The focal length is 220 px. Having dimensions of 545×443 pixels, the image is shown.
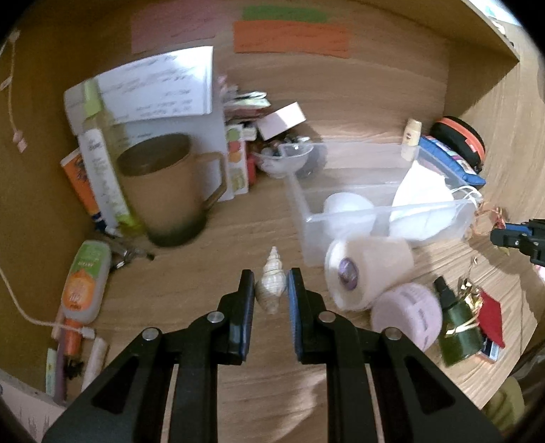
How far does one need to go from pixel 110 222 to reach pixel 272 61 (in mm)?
372

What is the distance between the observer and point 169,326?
173mm

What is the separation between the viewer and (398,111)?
0.392m

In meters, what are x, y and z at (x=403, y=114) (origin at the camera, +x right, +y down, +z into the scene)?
(0.309, -0.251, 0.398)

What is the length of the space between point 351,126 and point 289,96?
150mm

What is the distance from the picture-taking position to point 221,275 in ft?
0.723

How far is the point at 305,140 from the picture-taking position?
0.344 m

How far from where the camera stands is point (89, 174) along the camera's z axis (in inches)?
8.67

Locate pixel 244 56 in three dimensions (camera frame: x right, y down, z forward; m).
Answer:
(-0.047, -0.276, 0.285)

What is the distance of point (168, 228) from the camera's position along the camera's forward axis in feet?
0.748

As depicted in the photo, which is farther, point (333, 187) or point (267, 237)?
point (333, 187)

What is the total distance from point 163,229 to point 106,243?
104 mm

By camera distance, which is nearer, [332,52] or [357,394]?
[357,394]

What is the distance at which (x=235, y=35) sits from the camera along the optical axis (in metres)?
0.256

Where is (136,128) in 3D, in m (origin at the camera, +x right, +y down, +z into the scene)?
(-0.173, -0.118, 0.218)

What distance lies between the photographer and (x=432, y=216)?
0.649 ft

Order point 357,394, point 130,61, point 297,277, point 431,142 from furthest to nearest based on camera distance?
point 431,142, point 130,61, point 297,277, point 357,394

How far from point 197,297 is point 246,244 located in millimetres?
85

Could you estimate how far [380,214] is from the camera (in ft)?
0.596

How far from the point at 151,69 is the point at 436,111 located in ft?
2.025

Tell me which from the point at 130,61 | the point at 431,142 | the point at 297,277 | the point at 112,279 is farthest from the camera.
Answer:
the point at 431,142

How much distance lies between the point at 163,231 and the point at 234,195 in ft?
0.433

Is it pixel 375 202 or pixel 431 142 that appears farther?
pixel 431 142
